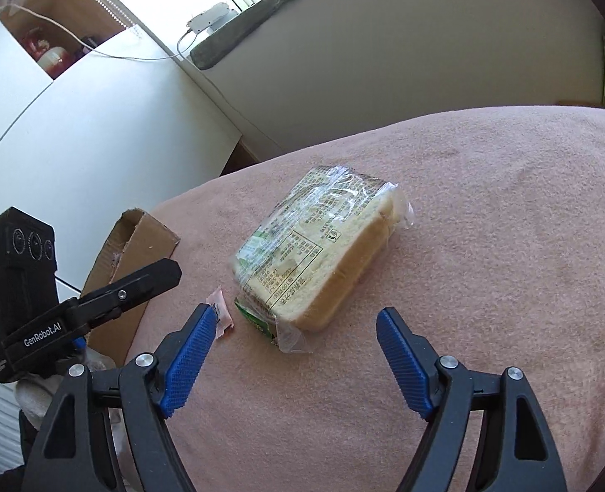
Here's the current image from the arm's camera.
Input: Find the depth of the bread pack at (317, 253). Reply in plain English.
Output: Its depth is about 13.8 cm.
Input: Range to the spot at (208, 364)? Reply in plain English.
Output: The spot at (208, 364) sits about 18.6 cm away.
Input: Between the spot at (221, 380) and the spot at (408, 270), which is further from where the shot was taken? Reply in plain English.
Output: The spot at (221, 380), I'd say.
